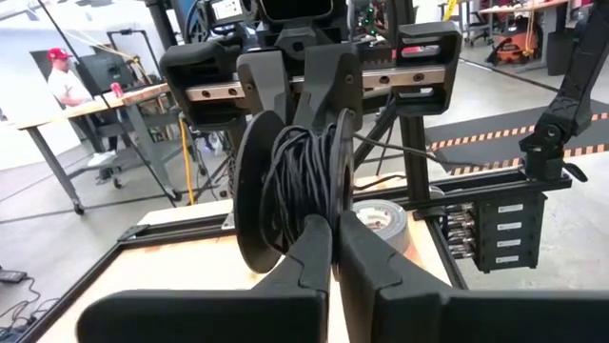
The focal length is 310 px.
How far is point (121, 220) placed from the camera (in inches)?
110.75

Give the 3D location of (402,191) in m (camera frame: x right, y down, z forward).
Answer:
(0.216, 0.040, 0.693)

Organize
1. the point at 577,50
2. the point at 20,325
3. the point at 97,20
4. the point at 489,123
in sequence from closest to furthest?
the point at 577,50, the point at 20,325, the point at 489,123, the point at 97,20

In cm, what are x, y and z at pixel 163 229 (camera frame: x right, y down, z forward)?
(-38.4, 14.6, 81.9)

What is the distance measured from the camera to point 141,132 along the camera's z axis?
272.9cm

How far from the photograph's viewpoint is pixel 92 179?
4.056 meters

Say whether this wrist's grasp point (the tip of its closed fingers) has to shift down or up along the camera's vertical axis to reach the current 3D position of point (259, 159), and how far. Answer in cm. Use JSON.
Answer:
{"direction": "up", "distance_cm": 2.5}

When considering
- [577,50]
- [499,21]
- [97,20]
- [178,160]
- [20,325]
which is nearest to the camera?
[577,50]

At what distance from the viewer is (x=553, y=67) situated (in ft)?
11.250

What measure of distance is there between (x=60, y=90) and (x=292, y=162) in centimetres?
388.1

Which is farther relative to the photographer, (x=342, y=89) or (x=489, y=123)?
(x=489, y=123)

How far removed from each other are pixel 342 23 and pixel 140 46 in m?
4.716

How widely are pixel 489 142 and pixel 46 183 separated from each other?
5.376 metres

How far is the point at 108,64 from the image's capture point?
355.3 centimetres

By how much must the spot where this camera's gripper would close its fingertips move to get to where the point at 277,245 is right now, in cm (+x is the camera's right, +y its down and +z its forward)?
(-2.2, 1.0, 1.7)

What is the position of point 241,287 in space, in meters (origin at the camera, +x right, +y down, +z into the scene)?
(-0.123, 0.211, 0.576)

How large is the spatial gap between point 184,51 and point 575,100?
0.635 m

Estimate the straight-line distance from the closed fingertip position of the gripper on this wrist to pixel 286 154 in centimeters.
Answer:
3.6

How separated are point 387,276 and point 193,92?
19.1 centimetres

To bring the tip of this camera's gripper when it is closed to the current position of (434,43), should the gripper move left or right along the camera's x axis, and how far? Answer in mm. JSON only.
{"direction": "right", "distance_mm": 61}

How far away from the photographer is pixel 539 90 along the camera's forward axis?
3142 mm

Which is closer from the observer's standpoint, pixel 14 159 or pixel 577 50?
pixel 577 50

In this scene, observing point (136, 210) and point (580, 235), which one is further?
point (136, 210)

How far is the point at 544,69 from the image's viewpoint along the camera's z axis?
12.370ft

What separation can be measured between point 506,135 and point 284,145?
9.080ft

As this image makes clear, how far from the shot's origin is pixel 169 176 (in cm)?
315.6

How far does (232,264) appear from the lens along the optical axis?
636mm
